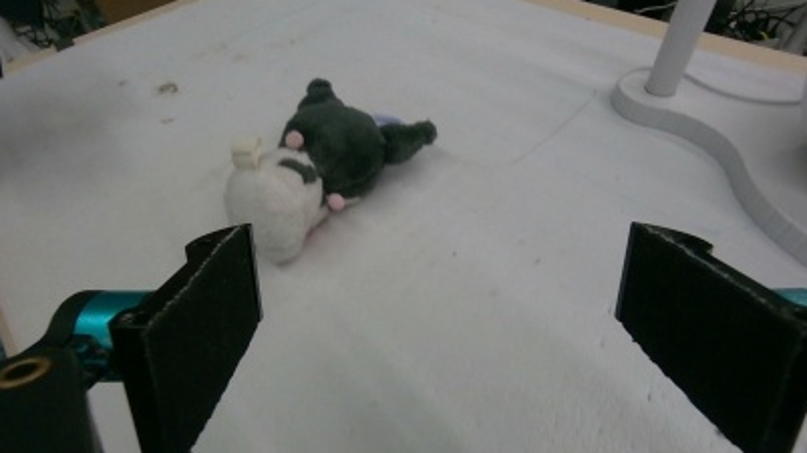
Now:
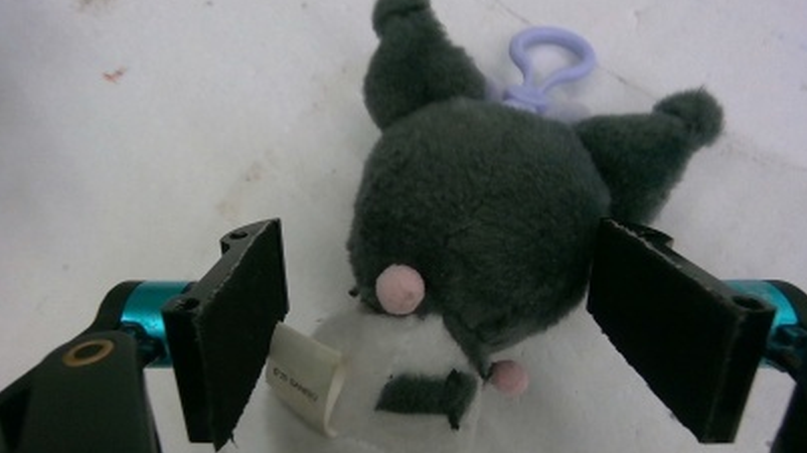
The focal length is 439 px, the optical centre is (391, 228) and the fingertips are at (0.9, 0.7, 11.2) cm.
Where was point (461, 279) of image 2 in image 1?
[318, 141]
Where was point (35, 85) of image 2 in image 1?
[114, 123]
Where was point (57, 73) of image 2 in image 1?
[131, 119]
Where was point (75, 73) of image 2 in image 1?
[142, 120]
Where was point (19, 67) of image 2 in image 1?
[107, 116]
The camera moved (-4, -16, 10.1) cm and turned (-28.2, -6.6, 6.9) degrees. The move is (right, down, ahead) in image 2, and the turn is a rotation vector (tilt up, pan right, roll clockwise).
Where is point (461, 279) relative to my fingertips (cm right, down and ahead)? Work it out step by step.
Same point in image 1: (318, 141)
Lens distortion: small
Corrected for the turn = (318, 141) rotated by (28.2, 6.6, -6.9) degrees = (330, -118)
Parallax in y = -118 - 279 = -397 px
Pixels from centre = -118 - 228 = -346 px
Depth = (focal length × move down - pixels from centre × move ahead) / parallax = (439 × (-16) - (-346) × 10.1) / (-397) = (-7024 - (-3494.6)) / (-397) = -3529.4 / (-397) = 8.9 cm
Right of the camera = (x - centre x) × depth / focal length = (461 - 391) × 8.9 / 439 = 1.4 cm
Down from the camera = (y - centre y) × depth / focal length = (279 - 228) × 8.9 / 439 = 1.0 cm
Offset = (right, down, depth) - fingertips = (1.4, 1.0, 8.9) - (0.9, 0.7, 11.2) = (0.5, 0.3, -2.3) cm
Is that point where the fingertips would close? yes
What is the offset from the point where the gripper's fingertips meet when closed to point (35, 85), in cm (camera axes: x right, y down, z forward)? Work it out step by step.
Same point in image 1: (114, 123)
Lens distortion: small
Corrected for the turn = (114, 123) rotated by (28.2, 6.6, -6.9) degrees = (94, -97)
Parallax in y = -97 - 85 = -182 px
Pixels from centre = -97 - 228 = -325 px
Depth = (focal length × move down - pixels from centre × move ahead) / parallax = (439 × (-16) - (-325) × 10.1) / (-182) = (-7024 - (-3282.5)) / (-182) = -3741.5 / (-182) = 20.6 cm
Right of the camera ≈ -16.9 cm
Down from the camera ≈ -6.8 cm
Offset = (right, down, depth) - fingertips = (-16.9, -6.8, 20.6) - (0.9, 0.7, 11.2) = (-17.8, -7.5, 9.4) cm
Is that point where the fingertips would close? no
